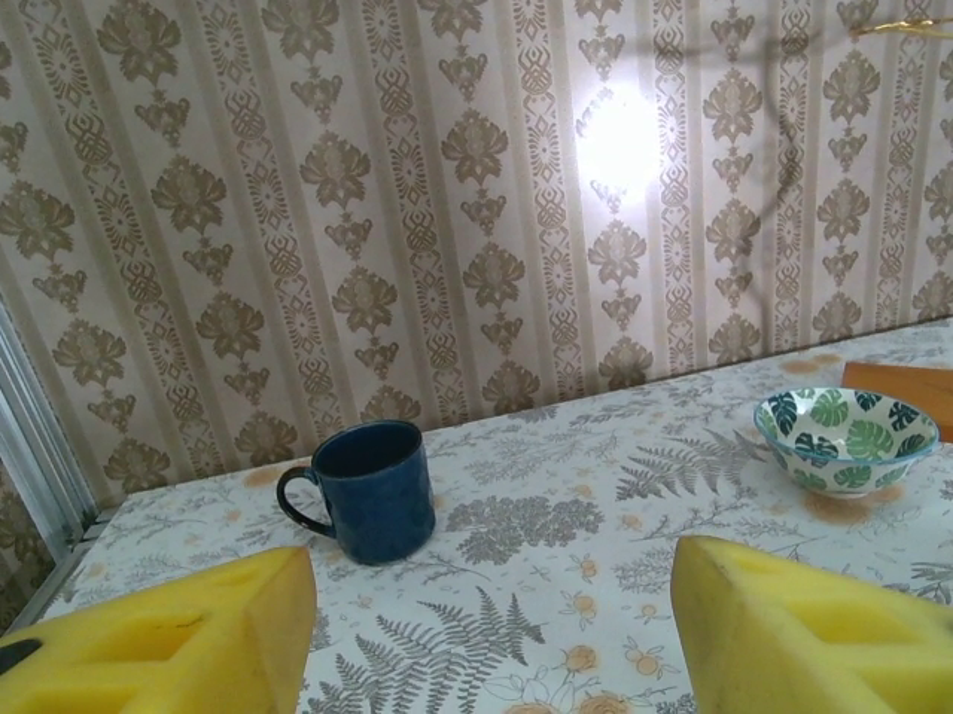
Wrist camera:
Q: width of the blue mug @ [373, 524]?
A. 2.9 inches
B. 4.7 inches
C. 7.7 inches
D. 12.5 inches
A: B
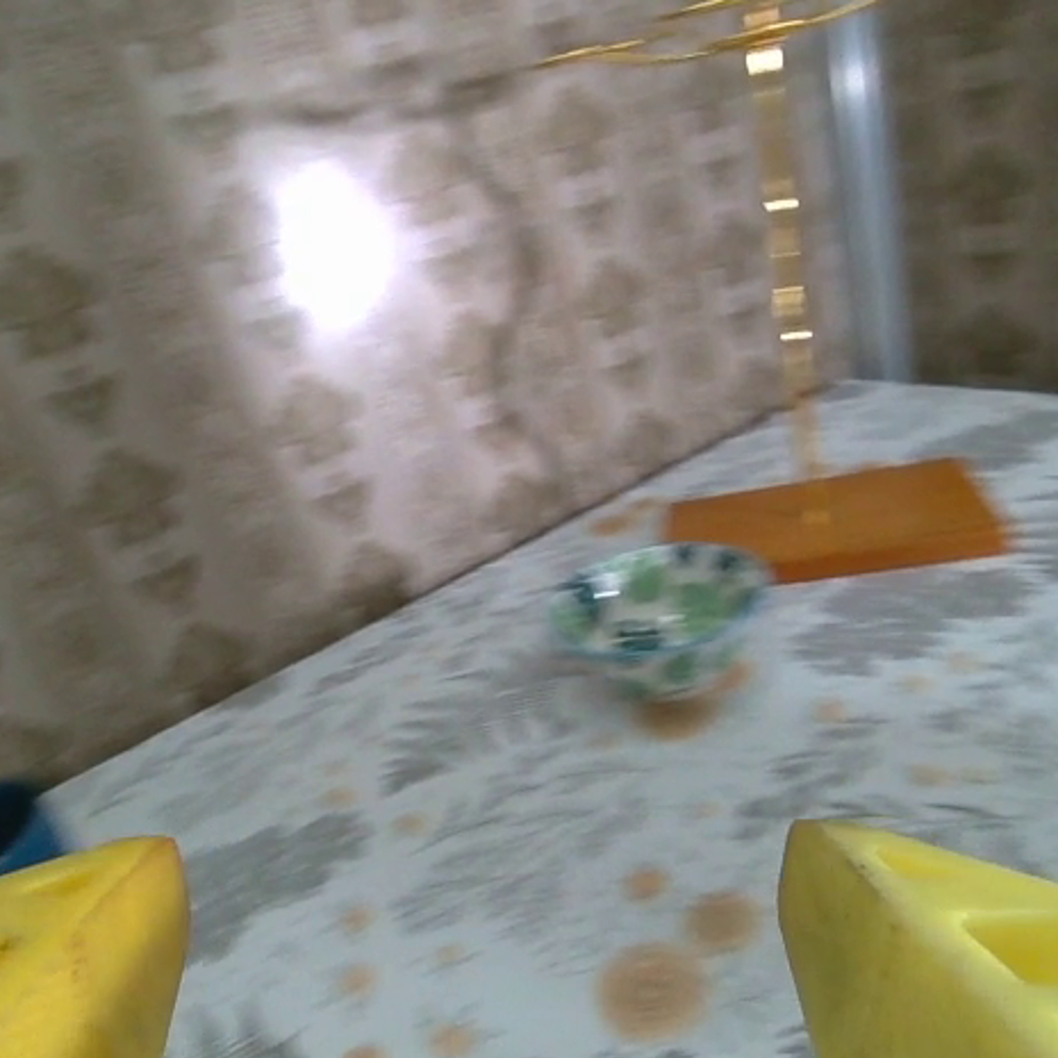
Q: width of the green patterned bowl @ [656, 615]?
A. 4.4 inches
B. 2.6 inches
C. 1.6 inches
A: A
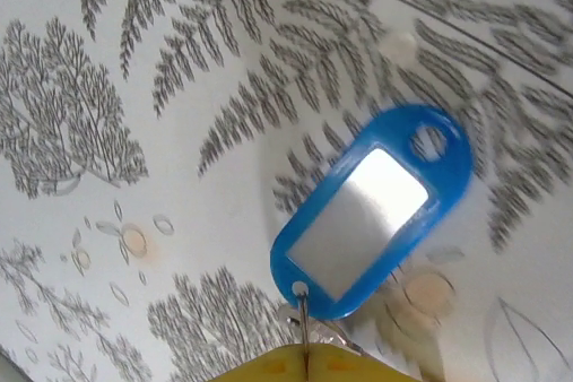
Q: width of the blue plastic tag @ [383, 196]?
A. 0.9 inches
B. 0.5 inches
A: A
